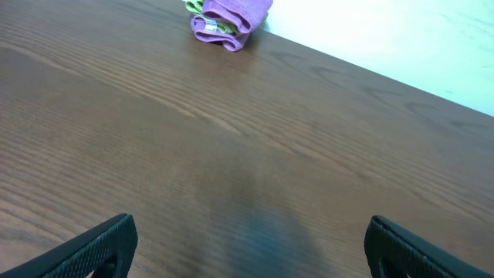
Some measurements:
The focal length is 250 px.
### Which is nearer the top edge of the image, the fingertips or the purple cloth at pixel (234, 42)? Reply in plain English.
The purple cloth at pixel (234, 42) is closer to the top edge than the fingertips.

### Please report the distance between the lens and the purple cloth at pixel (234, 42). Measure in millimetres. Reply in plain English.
In camera coordinates, the purple cloth at pixel (234, 42) has a depth of 455 mm.

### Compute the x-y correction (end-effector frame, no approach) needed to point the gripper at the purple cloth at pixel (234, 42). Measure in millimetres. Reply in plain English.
To center the purple cloth at pixel (234, 42) on the tool axis, the gripper moves 27 mm to the left and 30 mm up.

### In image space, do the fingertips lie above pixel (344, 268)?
Yes.

